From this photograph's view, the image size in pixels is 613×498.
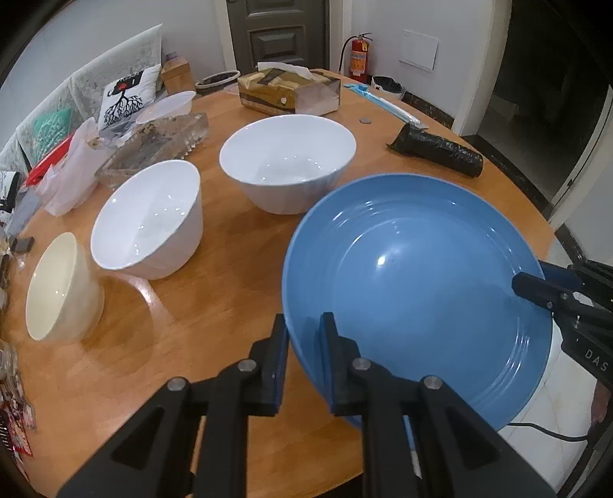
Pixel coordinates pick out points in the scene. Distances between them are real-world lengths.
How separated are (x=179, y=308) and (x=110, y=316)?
0.297 ft

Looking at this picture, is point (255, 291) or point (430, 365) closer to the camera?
point (430, 365)

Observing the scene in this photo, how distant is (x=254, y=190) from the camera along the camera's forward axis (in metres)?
0.169

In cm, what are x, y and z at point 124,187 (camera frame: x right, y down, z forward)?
(-18.3, -7.3, 17.6)

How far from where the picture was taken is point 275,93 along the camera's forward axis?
11.12 inches

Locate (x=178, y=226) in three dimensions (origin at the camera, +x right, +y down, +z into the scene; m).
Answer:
(-0.086, -0.022, 0.142)

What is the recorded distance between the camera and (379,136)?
0.977 ft

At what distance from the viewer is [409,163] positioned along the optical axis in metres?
0.265

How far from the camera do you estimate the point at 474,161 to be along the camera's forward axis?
231 mm

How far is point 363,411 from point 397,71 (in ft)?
6.641

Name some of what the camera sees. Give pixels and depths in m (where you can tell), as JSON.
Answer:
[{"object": "black roll", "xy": [435, 149], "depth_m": 0.245}, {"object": "tissue box", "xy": [289, 90], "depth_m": 0.263}, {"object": "glass tray", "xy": [153, 148]}, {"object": "large blue plate", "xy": [417, 276], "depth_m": 0.163}, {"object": "round wooden table", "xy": [199, 326], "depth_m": 0.169}]

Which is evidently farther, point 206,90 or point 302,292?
point 206,90

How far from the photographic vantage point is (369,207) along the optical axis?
0.579 ft

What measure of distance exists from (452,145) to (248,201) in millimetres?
267

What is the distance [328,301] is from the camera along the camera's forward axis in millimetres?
148

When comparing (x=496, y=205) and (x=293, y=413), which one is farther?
(x=496, y=205)

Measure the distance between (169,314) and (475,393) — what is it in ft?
0.804

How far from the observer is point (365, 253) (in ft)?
0.551
